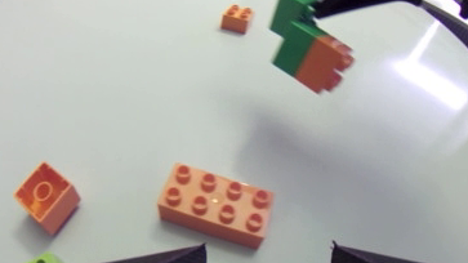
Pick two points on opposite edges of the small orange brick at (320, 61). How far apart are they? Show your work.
True size ≈ 2.3 cm
Edge pixels: (307, 53), (340, 74)
Apparent size = √((340 - 307)² + (74 - 53)²) = 39 px
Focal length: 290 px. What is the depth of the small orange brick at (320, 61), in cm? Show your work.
Distance from the camera = focal length × true size / apparent size = 290 × 2.3 / 39 = 17.1 cm
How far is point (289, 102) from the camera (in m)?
0.257
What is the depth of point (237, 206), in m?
0.167
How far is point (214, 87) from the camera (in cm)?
24.7
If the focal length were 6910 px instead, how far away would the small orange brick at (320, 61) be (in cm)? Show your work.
Distance from the camera = focal length × true size / apparent size = 6910 × 2.3 / 39 = 407.5 cm
